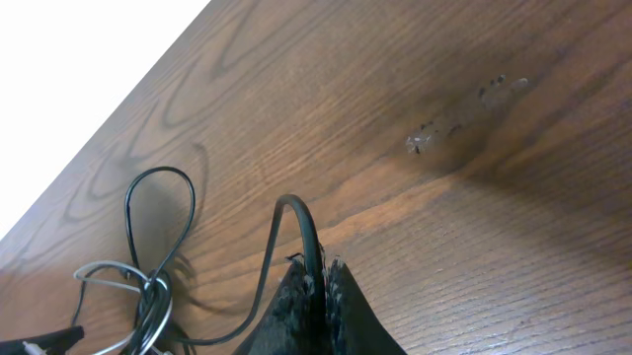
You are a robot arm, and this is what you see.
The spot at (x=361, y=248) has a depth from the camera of 235 mm.
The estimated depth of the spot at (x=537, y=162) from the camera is 184 mm.
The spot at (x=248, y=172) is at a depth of 312 mm.
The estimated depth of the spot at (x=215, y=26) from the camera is 384 mm.
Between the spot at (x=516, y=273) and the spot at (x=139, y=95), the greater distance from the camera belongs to the spot at (x=139, y=95).
